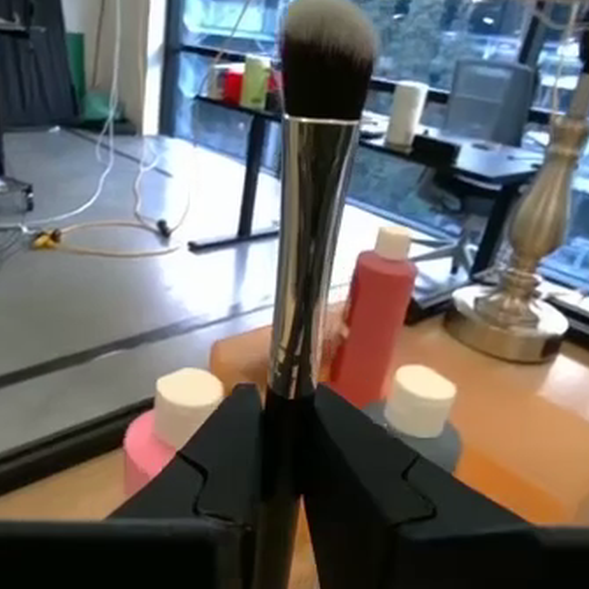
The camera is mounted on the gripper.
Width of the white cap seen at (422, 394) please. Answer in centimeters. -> 2.6 cm
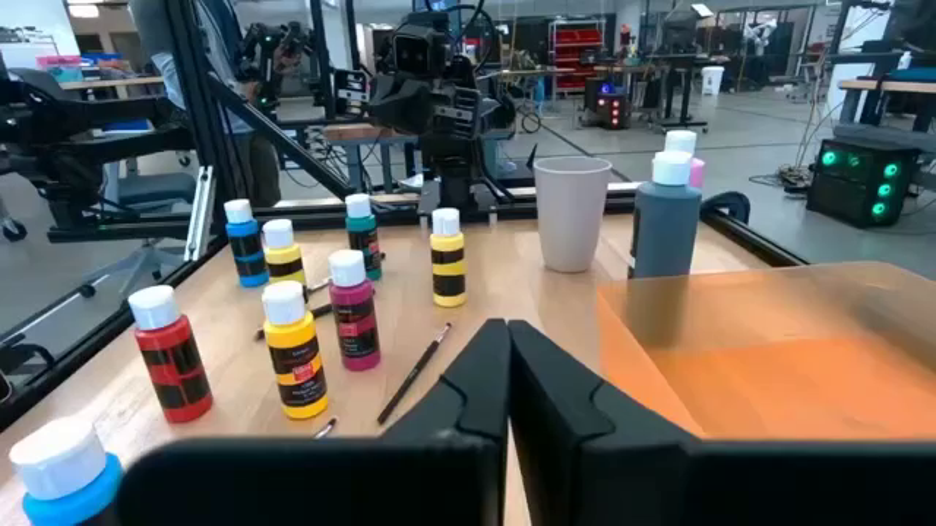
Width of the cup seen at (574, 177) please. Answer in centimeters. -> 7.1 cm
